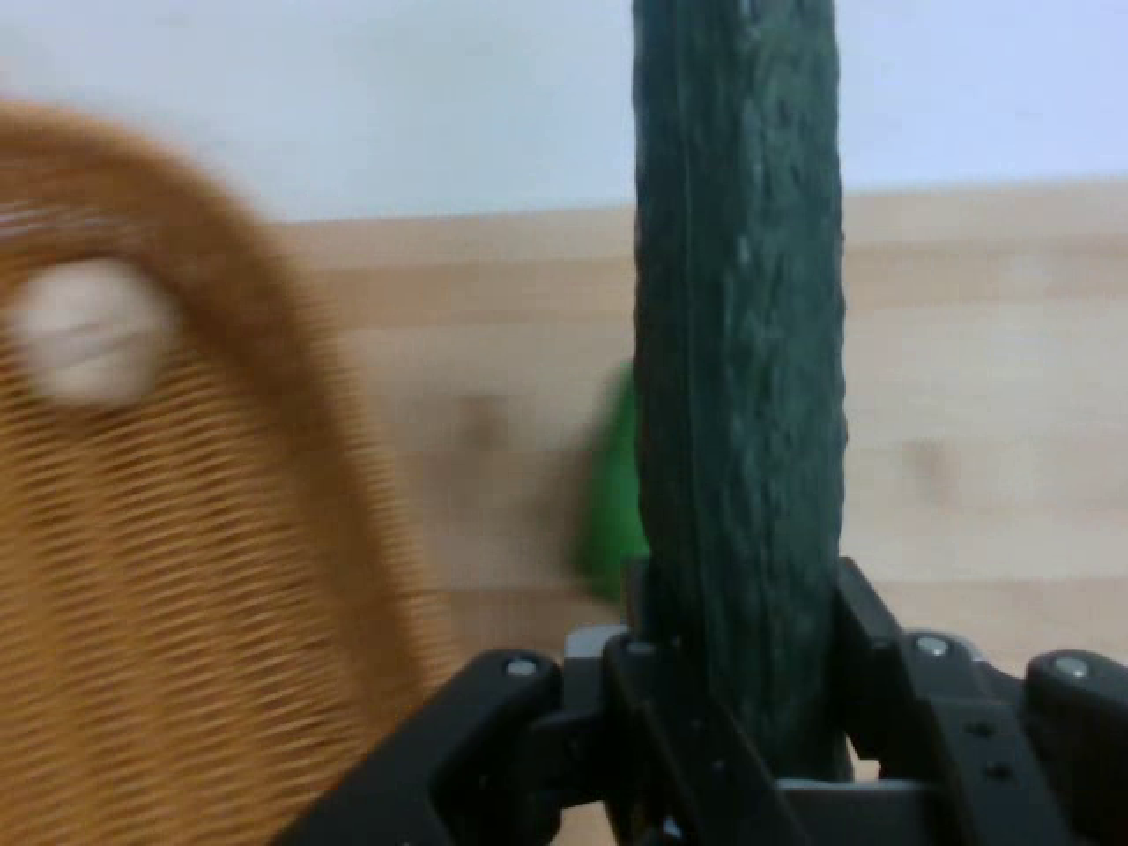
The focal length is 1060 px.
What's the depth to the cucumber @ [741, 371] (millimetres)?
140 mm

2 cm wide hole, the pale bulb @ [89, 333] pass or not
no

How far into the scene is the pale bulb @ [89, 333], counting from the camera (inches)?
13.4 in

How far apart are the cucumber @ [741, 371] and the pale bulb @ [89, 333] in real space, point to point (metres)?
0.267 m

